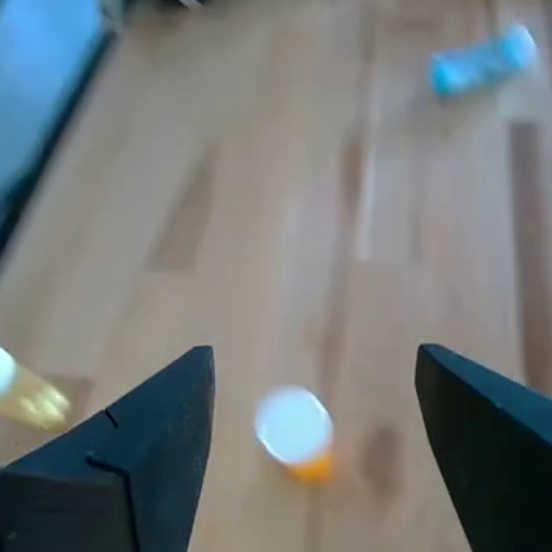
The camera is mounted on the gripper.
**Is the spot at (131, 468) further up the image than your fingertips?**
No.

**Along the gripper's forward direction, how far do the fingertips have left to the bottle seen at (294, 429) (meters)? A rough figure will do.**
0.06

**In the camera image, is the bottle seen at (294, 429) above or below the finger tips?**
Below.

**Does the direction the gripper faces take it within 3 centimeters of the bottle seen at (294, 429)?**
No.

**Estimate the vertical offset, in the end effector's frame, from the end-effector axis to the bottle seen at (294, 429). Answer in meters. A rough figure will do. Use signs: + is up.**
-0.06

